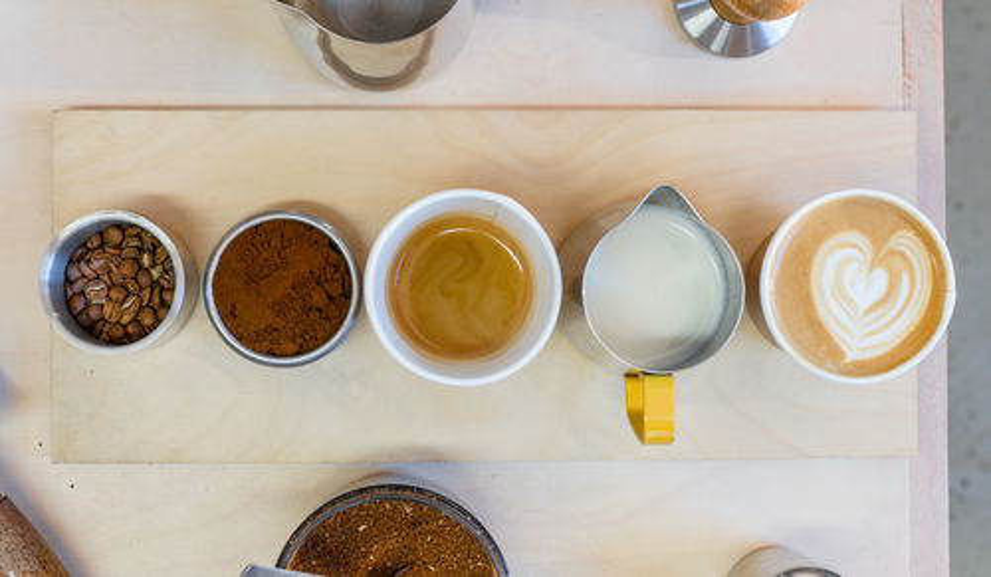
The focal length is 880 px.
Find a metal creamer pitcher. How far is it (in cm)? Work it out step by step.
Pixel: (641, 296)
Endpoints: (649, 193), (653, 443)
Size in the image = √((653 − 649)² + (443 − 193)²) = 250 px
Real size ≈ 10.3 cm
Depth = focal length × real size ÷ size in the image = 880 × 10.3 ÷ 250 = 36.3 cm
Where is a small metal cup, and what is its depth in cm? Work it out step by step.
Pixel: (217, 312)
Endpoints: (207, 314), (355, 262)
Size in the image = √((355 − 207)² + (314 − 262)²) = 157 px
Real size ≈ 6.4 cm
Depth = focal length × real size ÷ size in the image = 880 × 6.4 ÷ 157 = 35.9 cm
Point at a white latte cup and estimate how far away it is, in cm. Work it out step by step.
Pixel: (855, 284)
Endpoints: (750, 288), (954, 282)
Size in the image = √((954 − 750)² + (288 − 282)²) = 204 px
Real size ≈ 8.7 cm
Depth = focal length × real size ÷ size in the image = 880 × 8.7 ÷ 204 = 37.5 cm
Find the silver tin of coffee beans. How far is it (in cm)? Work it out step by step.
Pixel: (60, 282)
Endpoints: (40, 274), (197, 290)
Size in the image = √((197 − 40)² + (290 − 274)²) = 158 px
Real size ≈ 6.5 cm
Depth = focal length × real size ÷ size in the image = 880 × 6.5 ÷ 158 = 36.2 cm
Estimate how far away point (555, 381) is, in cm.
38.8
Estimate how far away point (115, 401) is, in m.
0.387
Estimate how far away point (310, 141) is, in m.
0.388
